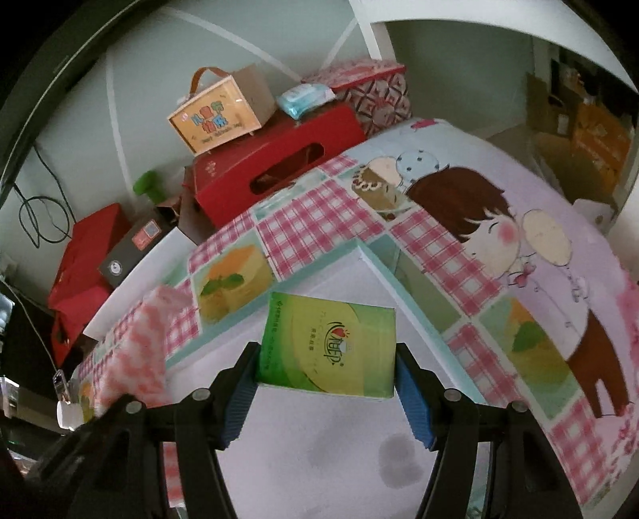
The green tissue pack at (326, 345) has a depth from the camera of 106 millimetres.
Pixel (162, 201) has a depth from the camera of 533 millimetres.
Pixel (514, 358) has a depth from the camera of 141 millimetres.
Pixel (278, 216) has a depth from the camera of 309 millimetres.
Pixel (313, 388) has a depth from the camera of 97 millimetres.
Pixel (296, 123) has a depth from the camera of 384 millimetres.
